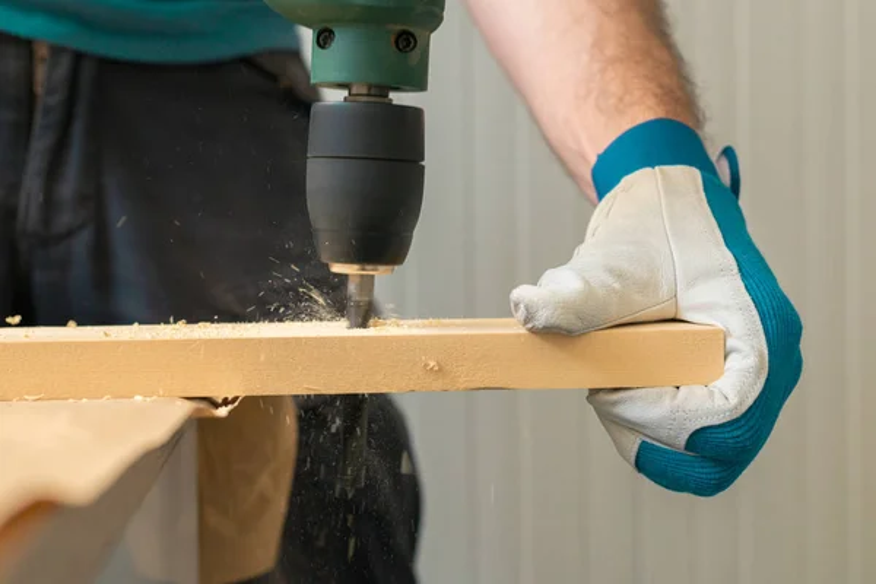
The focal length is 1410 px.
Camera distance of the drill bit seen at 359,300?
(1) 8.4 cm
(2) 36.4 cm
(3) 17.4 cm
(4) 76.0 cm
4
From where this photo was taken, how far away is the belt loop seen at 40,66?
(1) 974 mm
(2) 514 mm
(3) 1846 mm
1
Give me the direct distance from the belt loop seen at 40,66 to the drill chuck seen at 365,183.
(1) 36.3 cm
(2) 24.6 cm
1
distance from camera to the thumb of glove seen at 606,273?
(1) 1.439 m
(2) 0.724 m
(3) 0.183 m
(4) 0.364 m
2
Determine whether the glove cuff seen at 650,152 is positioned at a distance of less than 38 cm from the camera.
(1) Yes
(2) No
2
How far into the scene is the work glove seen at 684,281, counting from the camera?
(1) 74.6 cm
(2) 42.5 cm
1
